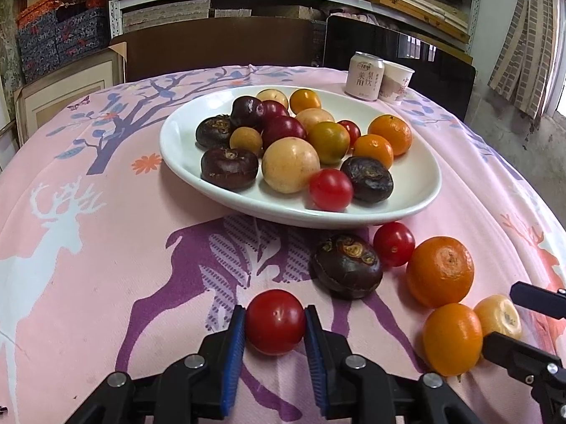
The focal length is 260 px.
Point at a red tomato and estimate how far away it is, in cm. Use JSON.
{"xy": [276, 315], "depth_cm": 10.8}
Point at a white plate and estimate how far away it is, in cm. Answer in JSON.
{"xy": [417, 180], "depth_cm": 19.8}
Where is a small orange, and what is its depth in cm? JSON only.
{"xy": [440, 268], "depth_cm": 12.1}
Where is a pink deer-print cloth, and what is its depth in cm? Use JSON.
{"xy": [113, 266], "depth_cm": 14.3}
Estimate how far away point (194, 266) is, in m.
0.150
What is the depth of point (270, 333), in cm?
10.7
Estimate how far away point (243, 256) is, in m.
0.157
